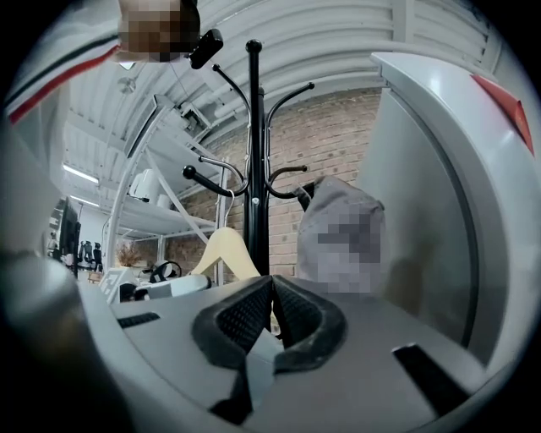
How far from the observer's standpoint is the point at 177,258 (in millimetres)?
1142

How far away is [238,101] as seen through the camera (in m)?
0.91

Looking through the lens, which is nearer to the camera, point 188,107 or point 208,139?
point 188,107

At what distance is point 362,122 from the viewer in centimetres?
68.8

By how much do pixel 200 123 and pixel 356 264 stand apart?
6.417 feet

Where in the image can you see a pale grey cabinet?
[439, 195]

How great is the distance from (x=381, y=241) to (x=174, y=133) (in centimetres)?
188.5

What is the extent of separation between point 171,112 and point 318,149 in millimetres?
1517

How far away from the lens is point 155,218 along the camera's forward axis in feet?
2.07

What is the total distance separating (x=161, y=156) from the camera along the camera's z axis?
0.70 meters

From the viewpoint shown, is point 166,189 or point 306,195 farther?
point 166,189

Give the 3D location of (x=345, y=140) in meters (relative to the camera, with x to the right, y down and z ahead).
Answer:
(0.489, -0.494, 0.713)

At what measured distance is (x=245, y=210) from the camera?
257 millimetres

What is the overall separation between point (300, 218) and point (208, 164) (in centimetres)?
77.3

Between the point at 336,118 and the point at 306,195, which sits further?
the point at 336,118

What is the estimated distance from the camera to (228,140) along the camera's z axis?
1.23 m

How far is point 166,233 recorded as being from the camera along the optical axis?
3.904ft

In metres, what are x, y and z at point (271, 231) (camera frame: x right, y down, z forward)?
(0.000, 0.101, 0.782)
